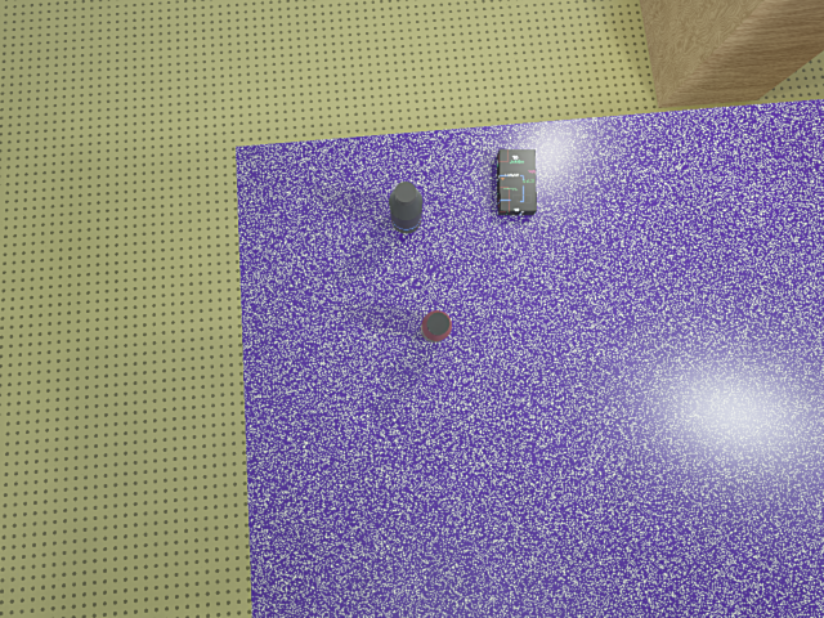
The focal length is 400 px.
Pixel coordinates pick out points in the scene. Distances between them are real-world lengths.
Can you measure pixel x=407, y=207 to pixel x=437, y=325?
0.17 metres
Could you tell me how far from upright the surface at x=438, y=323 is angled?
90 degrees
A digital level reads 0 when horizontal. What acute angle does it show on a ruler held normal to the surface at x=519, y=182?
90 degrees
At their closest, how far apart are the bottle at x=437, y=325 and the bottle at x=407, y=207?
0.14 metres
